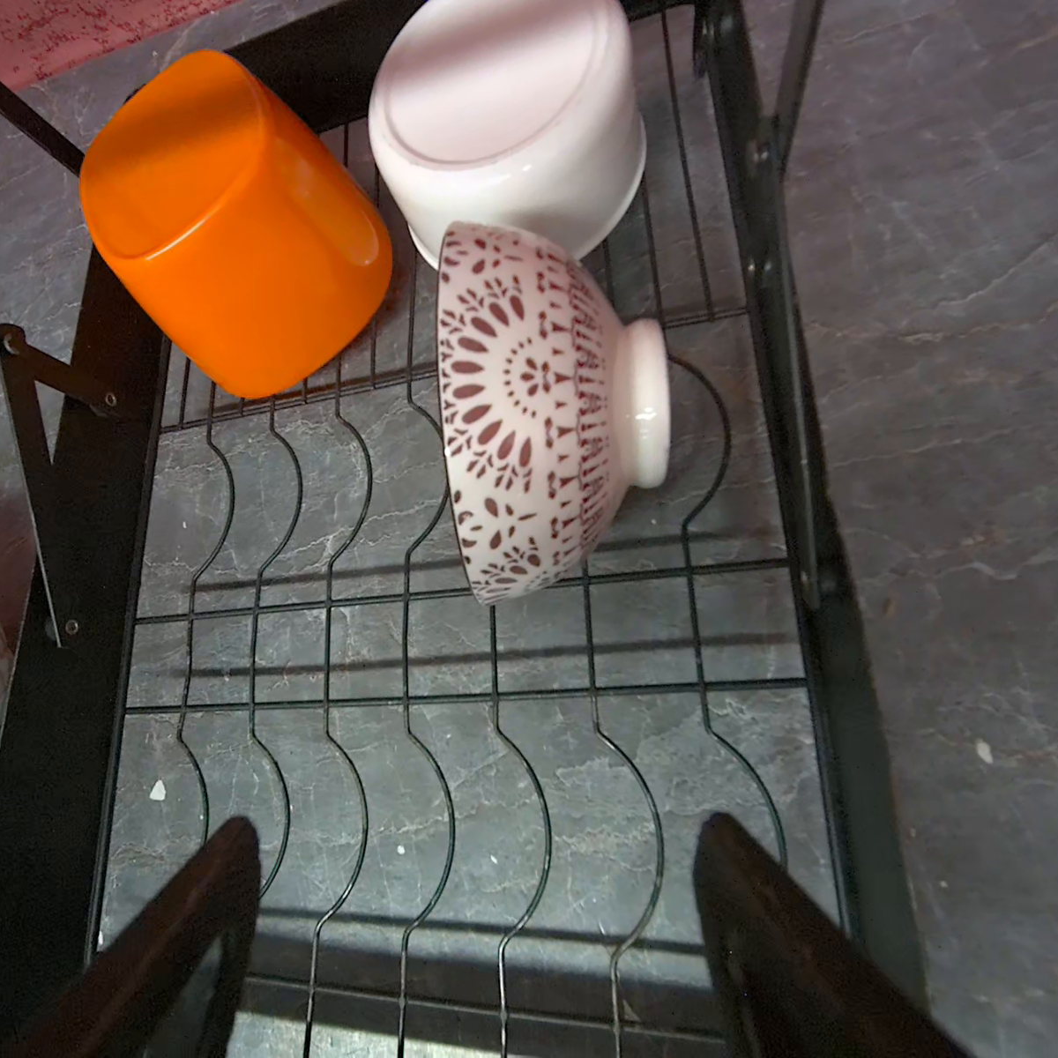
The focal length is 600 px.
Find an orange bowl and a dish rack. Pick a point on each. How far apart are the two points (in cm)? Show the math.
Orange bowl: pixel (234, 226), depth ≈ 21.2 cm
Dish rack: pixel (475, 769), depth ≈ 23.4 cm
Gap in the image plane ≈ 20.8 cm
Depth gap = 23.4 − 21.2 = 2.2 cm
Distance = √(gap in the image plane² + depth gap²) = √(20.8² + 2.2²) = 20.9 cm
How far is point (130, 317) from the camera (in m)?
0.28
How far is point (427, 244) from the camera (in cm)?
24.6
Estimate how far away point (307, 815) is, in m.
0.25
